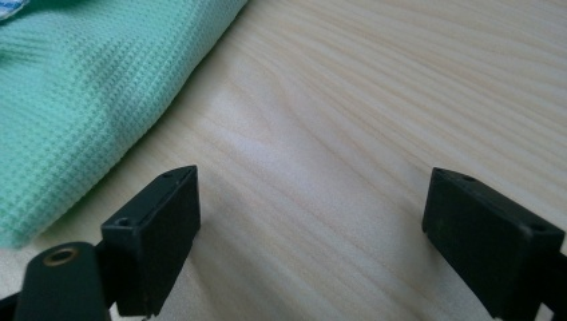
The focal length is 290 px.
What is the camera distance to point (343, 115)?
12.7 centimetres

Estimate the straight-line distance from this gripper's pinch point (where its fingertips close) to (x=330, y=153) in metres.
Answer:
0.015

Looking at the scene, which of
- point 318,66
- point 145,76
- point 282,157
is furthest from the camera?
point 318,66

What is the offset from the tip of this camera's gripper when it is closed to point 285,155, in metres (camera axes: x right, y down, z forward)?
(-0.008, -0.008, 0.005)

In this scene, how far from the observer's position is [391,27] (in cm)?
15.5

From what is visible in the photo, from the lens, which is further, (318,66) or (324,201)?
(318,66)

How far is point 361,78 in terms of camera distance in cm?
13.8

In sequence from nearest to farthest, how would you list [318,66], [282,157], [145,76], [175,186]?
[175,186]
[145,76]
[282,157]
[318,66]

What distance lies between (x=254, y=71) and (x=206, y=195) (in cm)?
6.6

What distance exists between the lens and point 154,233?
0.062 m

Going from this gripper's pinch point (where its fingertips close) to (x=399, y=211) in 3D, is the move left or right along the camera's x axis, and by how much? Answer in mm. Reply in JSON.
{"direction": "right", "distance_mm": 34}

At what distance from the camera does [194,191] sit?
8.3 cm

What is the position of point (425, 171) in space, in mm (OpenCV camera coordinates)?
(56, 5, 114)

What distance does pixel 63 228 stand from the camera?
0.097 m

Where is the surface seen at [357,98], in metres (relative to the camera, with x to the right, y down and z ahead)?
(0.034, -0.028, 0.132)

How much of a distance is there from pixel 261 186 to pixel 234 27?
9.4cm

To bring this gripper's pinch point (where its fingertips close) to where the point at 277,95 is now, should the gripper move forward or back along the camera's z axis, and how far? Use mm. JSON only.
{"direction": "forward", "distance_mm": 20}

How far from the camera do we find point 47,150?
0.080 meters

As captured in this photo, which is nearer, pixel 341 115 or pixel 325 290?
pixel 325 290

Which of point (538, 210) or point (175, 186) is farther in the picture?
point (538, 210)

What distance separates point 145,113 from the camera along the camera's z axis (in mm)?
97

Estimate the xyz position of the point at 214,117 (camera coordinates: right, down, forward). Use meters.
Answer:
(-0.030, -0.019, 0.127)

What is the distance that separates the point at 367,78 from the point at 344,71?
0.44 inches

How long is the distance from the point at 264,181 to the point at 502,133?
102mm

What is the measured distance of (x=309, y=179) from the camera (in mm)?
112

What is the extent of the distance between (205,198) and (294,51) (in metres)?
0.086

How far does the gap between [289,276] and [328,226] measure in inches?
0.85
